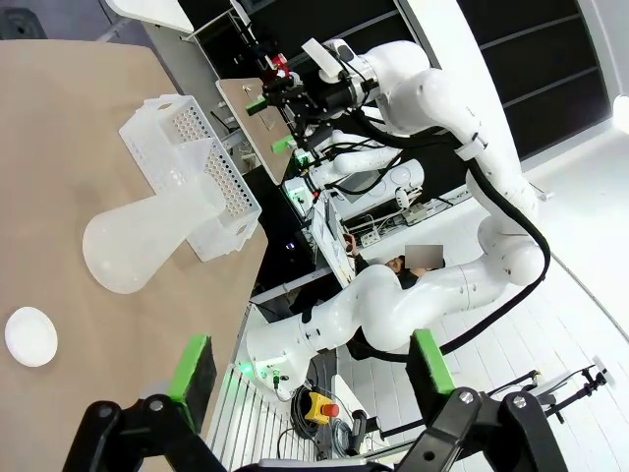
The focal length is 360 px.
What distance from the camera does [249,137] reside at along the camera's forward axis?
1.682 m

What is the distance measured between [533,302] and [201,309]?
296.1cm

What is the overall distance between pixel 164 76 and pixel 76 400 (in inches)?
29.35

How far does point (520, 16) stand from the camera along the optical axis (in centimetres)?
331.1

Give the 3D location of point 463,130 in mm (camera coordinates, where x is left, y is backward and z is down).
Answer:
(-248, -533, -186)

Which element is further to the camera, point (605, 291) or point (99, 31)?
point (605, 291)

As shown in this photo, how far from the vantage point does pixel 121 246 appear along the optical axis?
346mm

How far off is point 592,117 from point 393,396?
4823 mm

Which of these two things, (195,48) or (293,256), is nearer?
(293,256)

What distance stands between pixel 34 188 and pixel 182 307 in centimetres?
26.4

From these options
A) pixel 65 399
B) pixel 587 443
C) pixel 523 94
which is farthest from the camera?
pixel 523 94

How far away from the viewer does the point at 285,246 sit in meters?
2.809

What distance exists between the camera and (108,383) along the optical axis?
12.01 inches

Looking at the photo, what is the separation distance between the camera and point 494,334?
2620 millimetres

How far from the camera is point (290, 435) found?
83.5 cm

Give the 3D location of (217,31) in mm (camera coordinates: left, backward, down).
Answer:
(1202, -3840, -2658)

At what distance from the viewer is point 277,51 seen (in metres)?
3.694

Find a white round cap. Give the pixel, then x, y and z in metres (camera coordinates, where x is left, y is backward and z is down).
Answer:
(29, 337), at (0.249, -0.235, 0.083)
